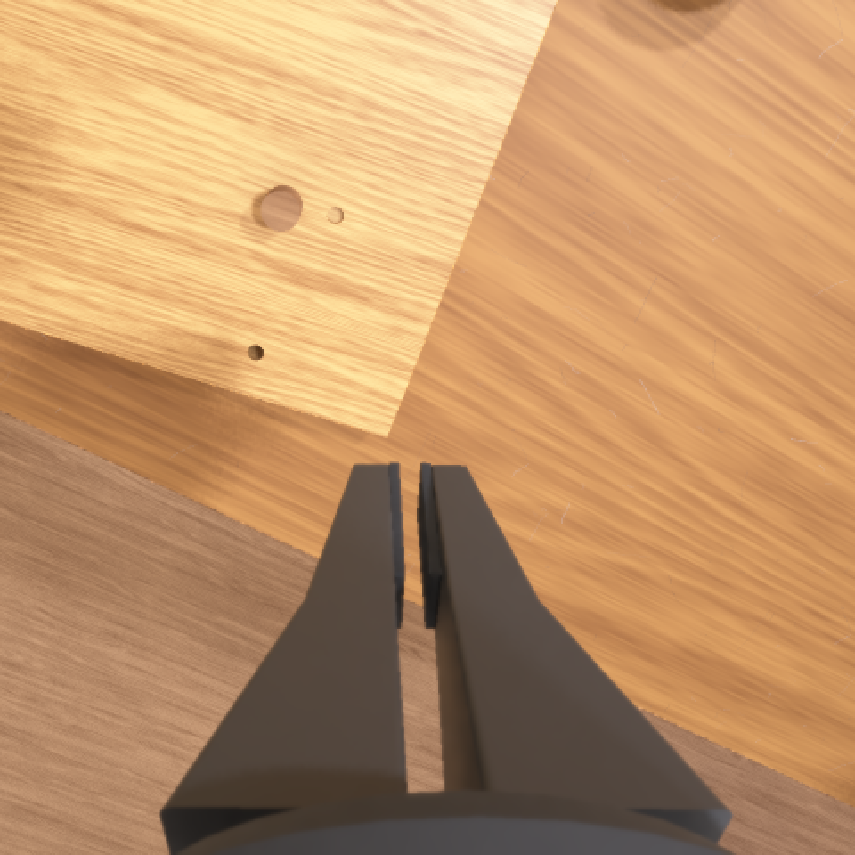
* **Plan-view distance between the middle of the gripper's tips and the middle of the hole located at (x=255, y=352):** 0.064 m
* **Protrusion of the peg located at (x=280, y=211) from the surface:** 0.015 m
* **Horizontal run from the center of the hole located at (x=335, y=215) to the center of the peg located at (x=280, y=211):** 0.021 m
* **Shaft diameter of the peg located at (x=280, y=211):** 0.015 m
